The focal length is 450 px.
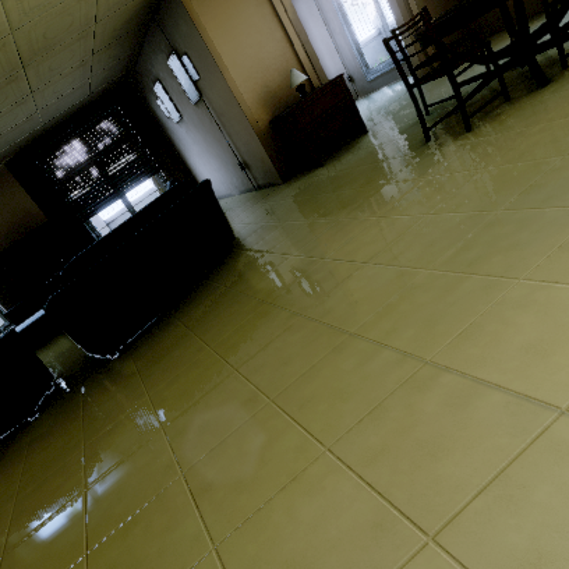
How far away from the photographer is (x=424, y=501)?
1161 millimetres

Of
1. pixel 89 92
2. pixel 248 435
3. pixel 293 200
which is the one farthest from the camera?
pixel 89 92

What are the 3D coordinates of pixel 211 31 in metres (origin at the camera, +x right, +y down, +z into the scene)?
(-0.96, -3.15, 6.05)

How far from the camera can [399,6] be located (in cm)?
716

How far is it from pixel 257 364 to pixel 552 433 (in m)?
1.43

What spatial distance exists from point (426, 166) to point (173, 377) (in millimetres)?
2504

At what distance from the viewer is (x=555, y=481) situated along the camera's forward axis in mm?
1048

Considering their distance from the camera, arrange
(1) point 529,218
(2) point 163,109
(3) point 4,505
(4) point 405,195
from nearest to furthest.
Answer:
(1) point 529,218, (3) point 4,505, (4) point 405,195, (2) point 163,109

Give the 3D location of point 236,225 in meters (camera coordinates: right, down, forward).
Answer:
(-0.66, -0.75, 6.04)

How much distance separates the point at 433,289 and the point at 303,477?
1.06m

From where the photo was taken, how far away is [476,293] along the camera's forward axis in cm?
187

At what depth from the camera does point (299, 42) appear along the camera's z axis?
6.52 meters

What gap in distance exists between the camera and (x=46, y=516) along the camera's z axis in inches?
82.4

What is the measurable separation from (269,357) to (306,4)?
9.97 meters

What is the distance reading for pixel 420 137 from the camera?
4.58 m

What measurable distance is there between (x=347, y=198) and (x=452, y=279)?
7.24 feet

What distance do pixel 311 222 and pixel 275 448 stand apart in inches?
108

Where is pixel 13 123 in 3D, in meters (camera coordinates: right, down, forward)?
(-4.12, -2.39, 6.79)

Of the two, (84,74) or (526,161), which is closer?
(526,161)

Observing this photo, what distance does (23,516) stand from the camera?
2223 mm

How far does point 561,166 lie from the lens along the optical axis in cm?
246

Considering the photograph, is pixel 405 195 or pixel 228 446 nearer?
pixel 228 446

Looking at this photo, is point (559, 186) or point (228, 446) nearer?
point (228, 446)
